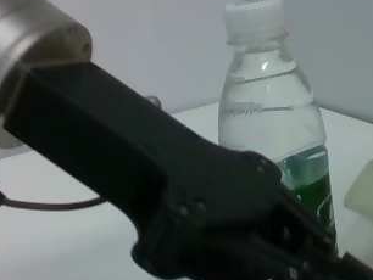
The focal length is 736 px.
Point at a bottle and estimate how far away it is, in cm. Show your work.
Pixel: (272, 123)
Endpoints: (218, 131), (321, 120)
Size in pixels = sqrt((321 - 218)^2 + (131 - 120)^2) = 104 px
Actual size ≈ 5.7 cm
Distance = focal length * actual size / size in pixels = 736 * 5.7 / 104 = 40.3 cm
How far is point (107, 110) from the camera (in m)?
0.287
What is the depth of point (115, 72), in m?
0.852
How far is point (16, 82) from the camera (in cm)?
28.5
